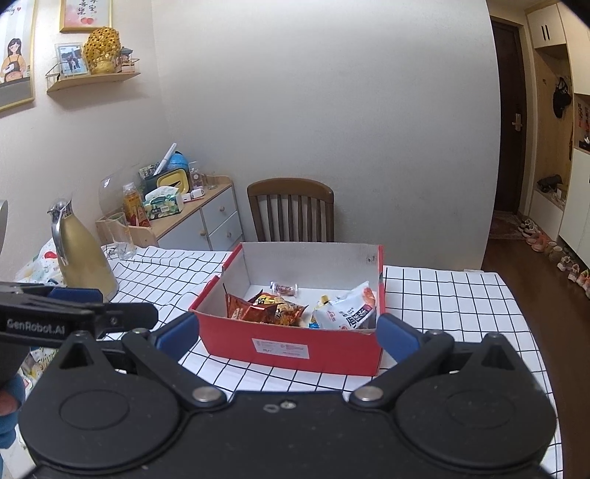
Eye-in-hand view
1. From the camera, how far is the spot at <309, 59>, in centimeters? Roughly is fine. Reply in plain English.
Relative to the camera, the spot at <309, 59> sits at a depth of 94 cm.
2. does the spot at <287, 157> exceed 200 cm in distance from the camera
No.
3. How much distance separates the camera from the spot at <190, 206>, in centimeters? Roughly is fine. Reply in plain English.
In this image, the depth of the spot at <190, 206> is roughly 108 cm.
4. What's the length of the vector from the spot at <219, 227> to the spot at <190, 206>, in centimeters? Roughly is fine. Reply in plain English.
Going straight from the spot at <219, 227> to the spot at <190, 206> covers 20 cm.
